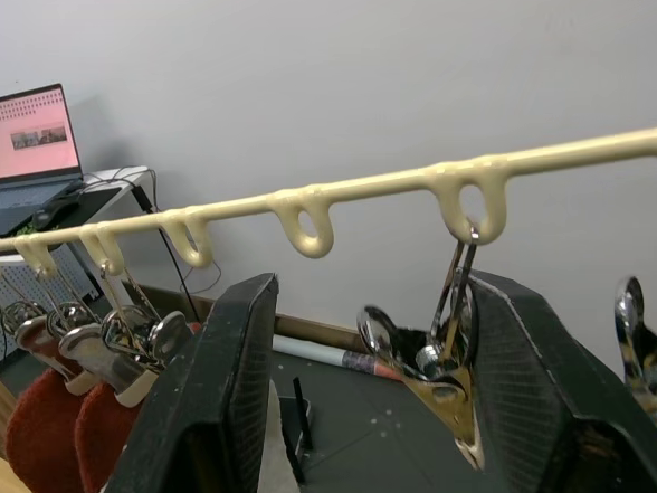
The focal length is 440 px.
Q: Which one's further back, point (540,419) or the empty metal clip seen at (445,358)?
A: The empty metal clip seen at (445,358).
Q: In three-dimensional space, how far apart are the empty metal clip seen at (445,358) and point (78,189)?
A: 113 centimeters.
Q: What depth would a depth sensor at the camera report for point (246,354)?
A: 7 centimeters.
